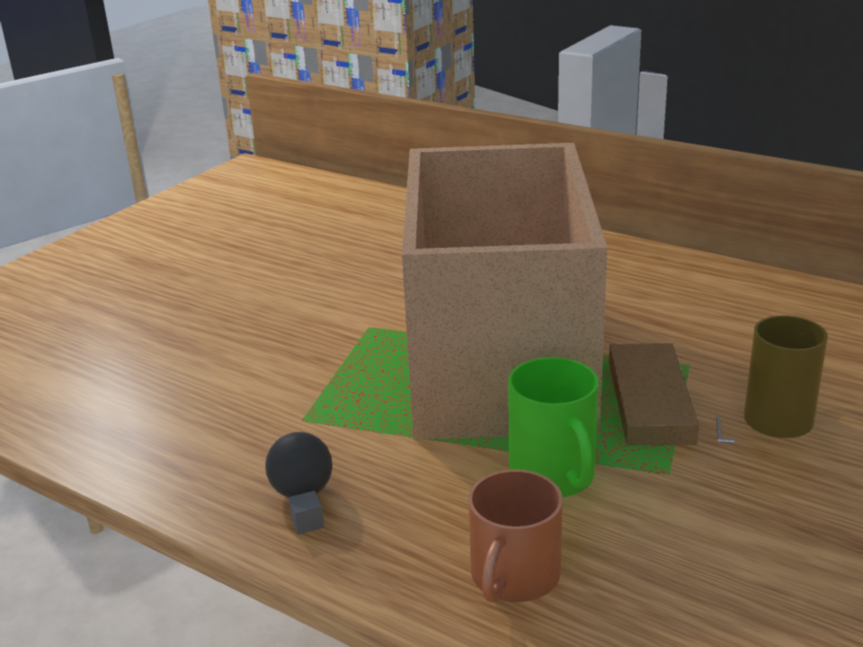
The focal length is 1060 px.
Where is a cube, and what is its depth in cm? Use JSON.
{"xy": [306, 512], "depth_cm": 101.0}
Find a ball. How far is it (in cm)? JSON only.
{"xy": [298, 464], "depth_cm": 102.7}
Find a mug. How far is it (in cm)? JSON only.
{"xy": [785, 376], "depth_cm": 108.5}
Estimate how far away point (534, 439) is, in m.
1.022
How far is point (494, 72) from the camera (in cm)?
477.3
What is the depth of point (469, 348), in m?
1.090
